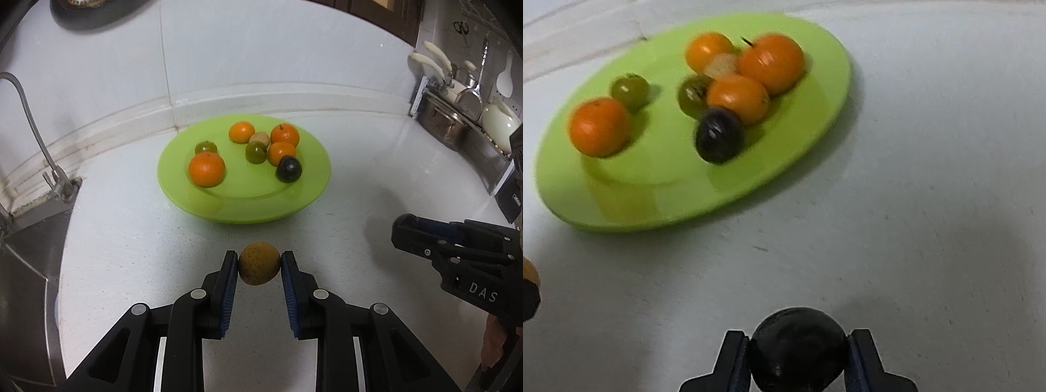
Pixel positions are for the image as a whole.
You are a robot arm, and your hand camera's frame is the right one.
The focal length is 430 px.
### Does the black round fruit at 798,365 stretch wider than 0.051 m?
No.

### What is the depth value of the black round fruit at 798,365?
That's 108 mm.

